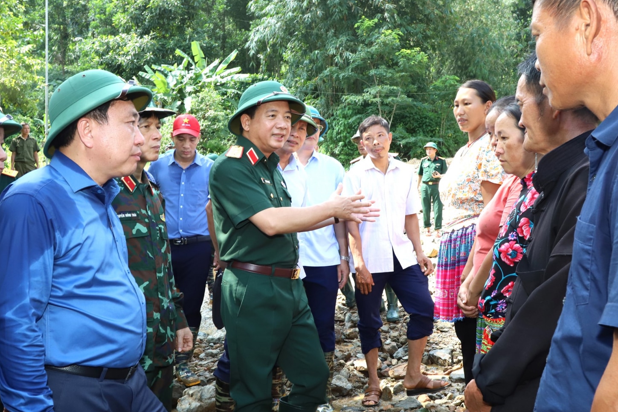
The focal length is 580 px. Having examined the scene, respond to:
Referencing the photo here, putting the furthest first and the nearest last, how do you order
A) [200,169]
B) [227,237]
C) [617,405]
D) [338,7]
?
[338,7], [200,169], [227,237], [617,405]

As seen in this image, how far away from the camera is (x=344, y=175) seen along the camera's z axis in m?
5.22

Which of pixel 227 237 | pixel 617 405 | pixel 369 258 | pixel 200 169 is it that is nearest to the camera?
pixel 617 405

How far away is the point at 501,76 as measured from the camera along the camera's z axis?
925 inches

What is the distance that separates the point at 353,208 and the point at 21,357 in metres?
1.88

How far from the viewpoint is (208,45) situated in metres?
25.6

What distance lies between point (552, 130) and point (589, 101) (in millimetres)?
1128

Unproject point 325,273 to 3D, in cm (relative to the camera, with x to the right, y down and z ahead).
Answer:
(13, 54, 460)

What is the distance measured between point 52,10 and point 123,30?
365 inches

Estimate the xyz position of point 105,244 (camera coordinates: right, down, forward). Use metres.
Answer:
(-0.77, 0.14, 2.14)

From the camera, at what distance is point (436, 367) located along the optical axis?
5.34 meters

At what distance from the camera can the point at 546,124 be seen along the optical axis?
7.91ft

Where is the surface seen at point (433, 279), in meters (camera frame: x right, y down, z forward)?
(1.93, 1.15, 8.95)

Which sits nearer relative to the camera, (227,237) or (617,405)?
(617,405)

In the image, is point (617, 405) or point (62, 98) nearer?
point (617, 405)

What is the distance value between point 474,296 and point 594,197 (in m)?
2.27

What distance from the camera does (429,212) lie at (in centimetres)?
1290

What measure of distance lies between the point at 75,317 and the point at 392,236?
312 centimetres

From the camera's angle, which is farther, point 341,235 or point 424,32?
point 424,32

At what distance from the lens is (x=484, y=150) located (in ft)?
13.3

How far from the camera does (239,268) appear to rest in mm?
3308

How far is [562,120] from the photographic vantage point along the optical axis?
2.36m

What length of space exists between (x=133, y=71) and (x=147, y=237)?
23.3 metres
